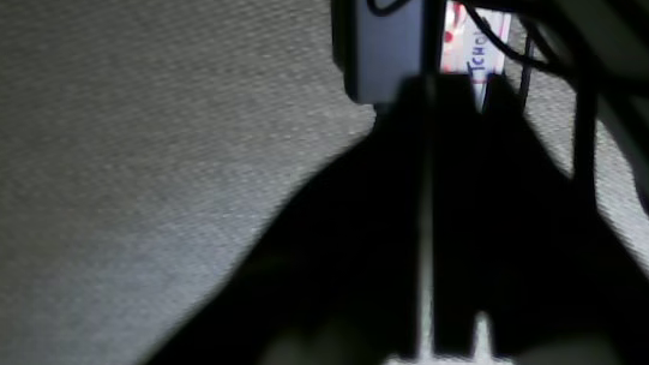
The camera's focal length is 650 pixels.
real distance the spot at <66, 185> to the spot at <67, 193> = 0.5 inches
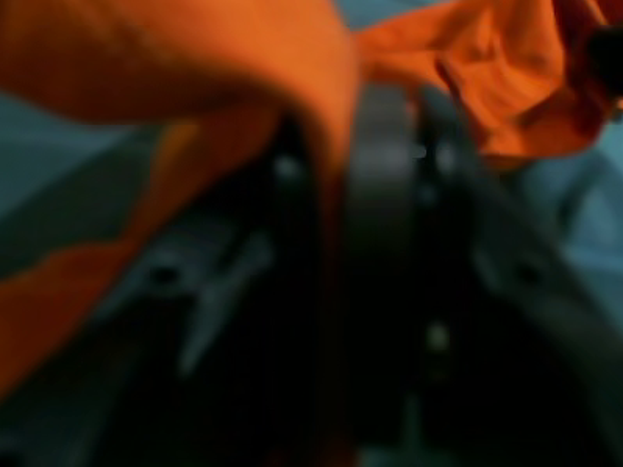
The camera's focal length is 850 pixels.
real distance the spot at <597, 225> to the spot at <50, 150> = 11.6 inches
